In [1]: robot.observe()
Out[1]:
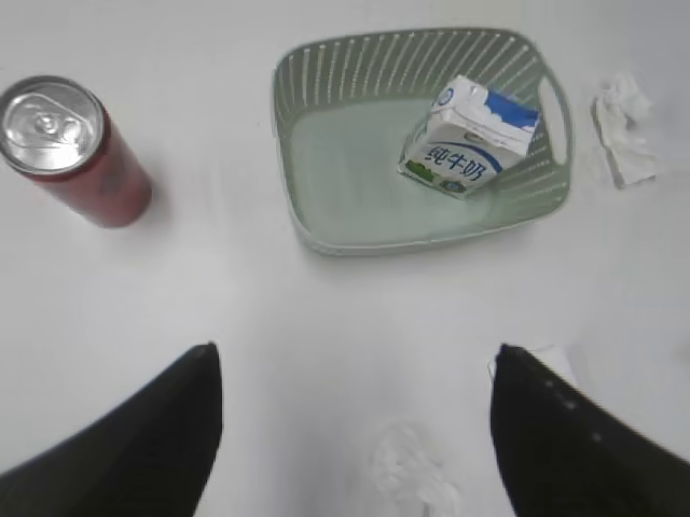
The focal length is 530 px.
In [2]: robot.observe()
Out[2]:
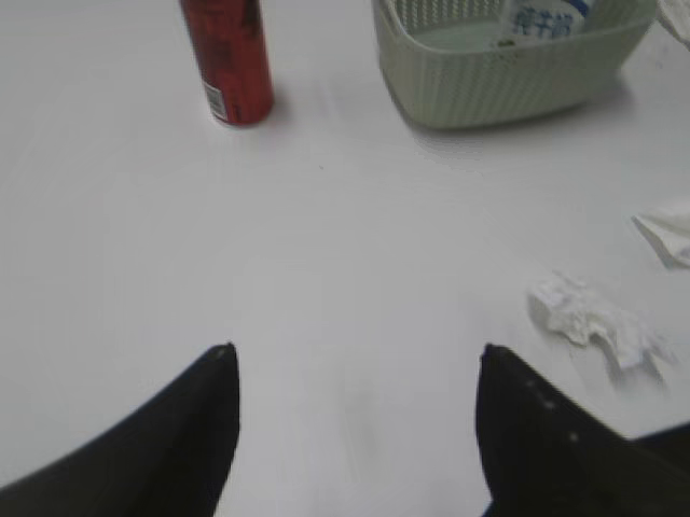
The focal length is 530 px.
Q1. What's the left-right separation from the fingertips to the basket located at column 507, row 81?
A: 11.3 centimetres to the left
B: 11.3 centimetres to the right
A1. B

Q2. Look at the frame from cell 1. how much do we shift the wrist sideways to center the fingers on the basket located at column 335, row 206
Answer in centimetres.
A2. 1.5 centimetres to the left

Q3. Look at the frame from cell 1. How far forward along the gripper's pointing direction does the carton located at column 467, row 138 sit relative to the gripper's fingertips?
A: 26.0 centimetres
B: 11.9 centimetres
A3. A

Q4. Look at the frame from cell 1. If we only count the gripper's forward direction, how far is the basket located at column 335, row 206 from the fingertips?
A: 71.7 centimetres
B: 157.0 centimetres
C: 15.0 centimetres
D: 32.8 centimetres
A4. D

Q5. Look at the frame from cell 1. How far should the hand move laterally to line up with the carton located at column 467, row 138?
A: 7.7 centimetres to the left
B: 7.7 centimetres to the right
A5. B

